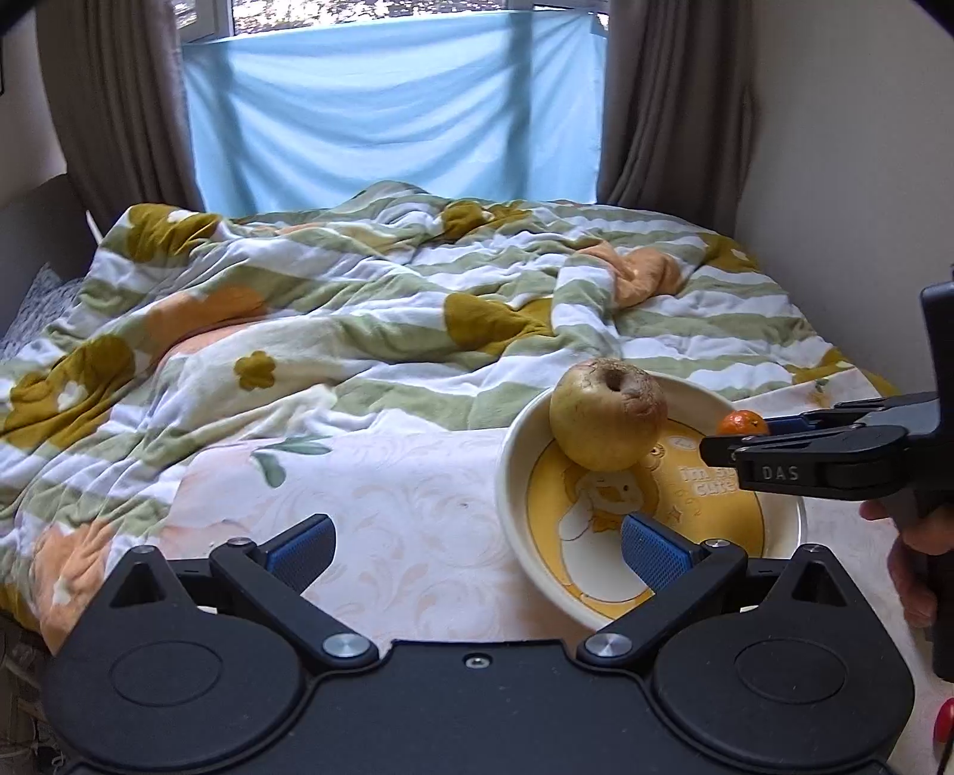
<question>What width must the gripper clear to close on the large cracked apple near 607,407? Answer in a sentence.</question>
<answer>The physical width of the large cracked apple near 607,407 comes out to 0.067 metres.</answer>
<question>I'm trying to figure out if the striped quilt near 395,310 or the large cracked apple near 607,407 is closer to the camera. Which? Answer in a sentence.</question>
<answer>Comparing how far the striped quilt near 395,310 and the large cracked apple near 607,407 are from the camera, the nearer is the large cracked apple.</answer>
